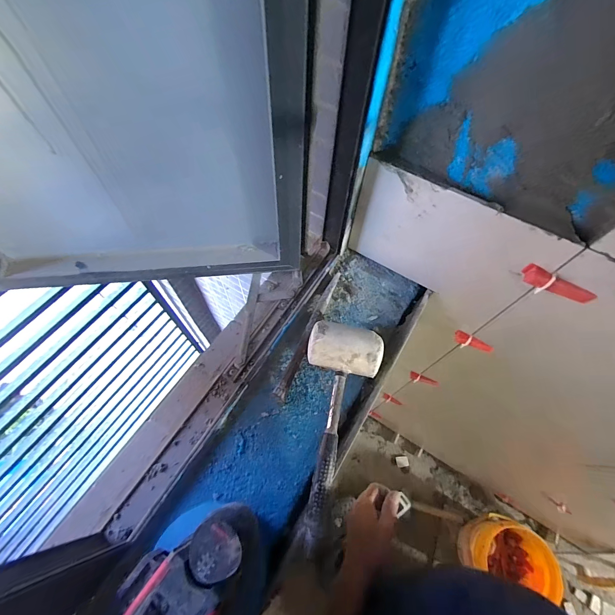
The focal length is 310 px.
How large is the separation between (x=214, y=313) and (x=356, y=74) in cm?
134.3

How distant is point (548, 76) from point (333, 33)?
21.8 cm

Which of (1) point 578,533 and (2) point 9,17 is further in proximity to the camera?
(1) point 578,533

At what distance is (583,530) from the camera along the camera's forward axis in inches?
44.91

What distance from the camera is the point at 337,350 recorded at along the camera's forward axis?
0.425 metres

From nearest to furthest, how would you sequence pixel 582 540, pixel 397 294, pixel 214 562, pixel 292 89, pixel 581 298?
1. pixel 214 562
2. pixel 292 89
3. pixel 581 298
4. pixel 397 294
5. pixel 582 540

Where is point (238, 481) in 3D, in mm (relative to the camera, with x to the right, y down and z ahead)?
(-90, 229, 405)

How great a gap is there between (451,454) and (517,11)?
1.478 m

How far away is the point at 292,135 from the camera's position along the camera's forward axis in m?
0.334

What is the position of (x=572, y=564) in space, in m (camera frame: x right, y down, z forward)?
(0.987, 0.957, 1.144)

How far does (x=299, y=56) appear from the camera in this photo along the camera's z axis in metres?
0.272

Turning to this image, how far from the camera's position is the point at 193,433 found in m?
0.433

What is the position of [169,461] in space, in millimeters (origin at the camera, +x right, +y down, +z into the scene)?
(-186, 209, 415)

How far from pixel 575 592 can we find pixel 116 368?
6.366ft

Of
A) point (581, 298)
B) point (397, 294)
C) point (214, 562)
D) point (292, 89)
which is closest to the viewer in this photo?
point (214, 562)

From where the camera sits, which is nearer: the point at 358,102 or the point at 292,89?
the point at 292,89

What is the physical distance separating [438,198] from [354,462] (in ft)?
3.957

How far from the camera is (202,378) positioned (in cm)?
48.4

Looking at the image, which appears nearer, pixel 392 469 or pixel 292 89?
pixel 292 89

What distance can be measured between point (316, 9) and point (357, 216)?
0.894 ft

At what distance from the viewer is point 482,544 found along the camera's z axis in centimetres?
102.4

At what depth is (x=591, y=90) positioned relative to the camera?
0.895 ft

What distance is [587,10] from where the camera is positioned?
24.2 cm
